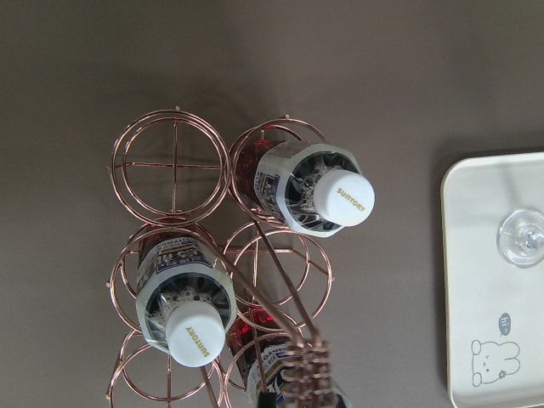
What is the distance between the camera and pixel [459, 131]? 447 mm.
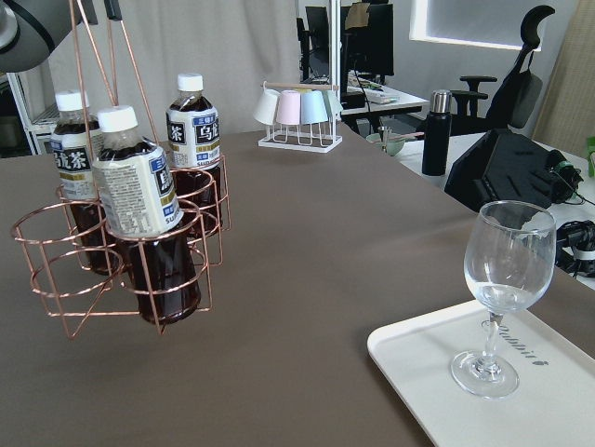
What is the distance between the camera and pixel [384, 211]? 863 mm.
